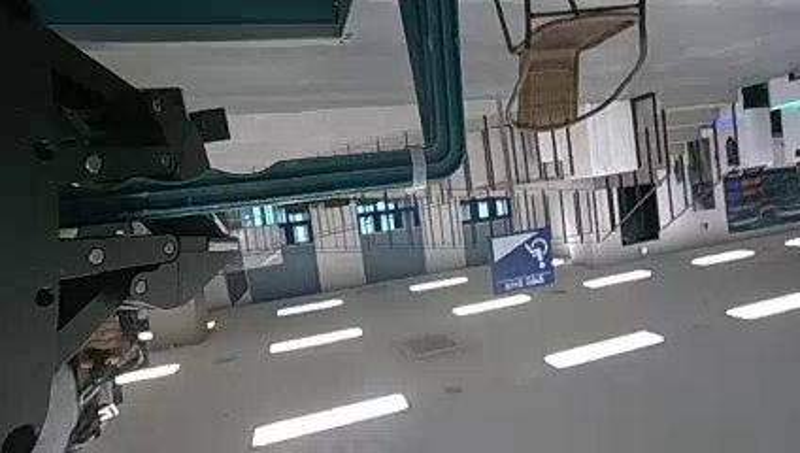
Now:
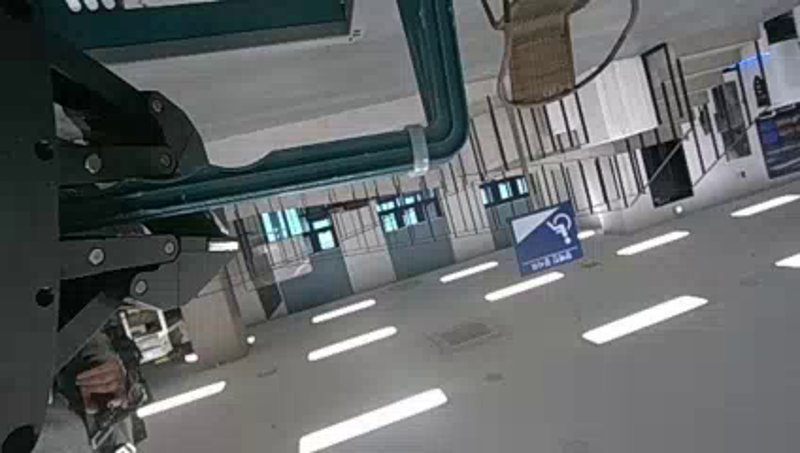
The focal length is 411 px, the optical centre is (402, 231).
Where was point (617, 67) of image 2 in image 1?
[608, 107]
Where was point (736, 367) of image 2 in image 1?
[684, 403]
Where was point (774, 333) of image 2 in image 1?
[720, 375]
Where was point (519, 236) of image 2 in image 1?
[497, 255]
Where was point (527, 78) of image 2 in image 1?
[534, 104]
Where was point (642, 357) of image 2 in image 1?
[599, 385]
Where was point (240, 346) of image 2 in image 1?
[199, 330]
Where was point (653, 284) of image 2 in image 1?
[615, 317]
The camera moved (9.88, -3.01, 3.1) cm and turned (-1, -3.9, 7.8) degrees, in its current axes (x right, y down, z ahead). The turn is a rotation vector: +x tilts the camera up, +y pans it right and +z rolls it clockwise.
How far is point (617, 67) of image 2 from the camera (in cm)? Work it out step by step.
Same point in image 1: (608, 107)
Lens distortion: small
Without the rotation = (608, 107) rotated by (1, 3.9, -7.8) degrees = (625, 64)
Disparity in x = 625 − 617 = 8 px, too small to triangulate
Estimated depth ≈ 463.9 cm
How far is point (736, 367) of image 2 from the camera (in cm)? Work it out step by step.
Same point in image 1: (684, 403)
Lens distortion: small
Without the rotation = (684, 403) rotated by (1, 3.9, -7.8) degrees = (747, 360)
Disparity in x = 747 − 736 = 11 px
Pixels from centre = 747 − 402 = 345 px
Depth = (focal length × move right − pixels from centre × move ahead) / disparity = (411 × 9.88 − 345 × 3.1) / 11 = (4060.68 − 1069.5) / 11 = 2991.18 / 11 = 271.9 cm
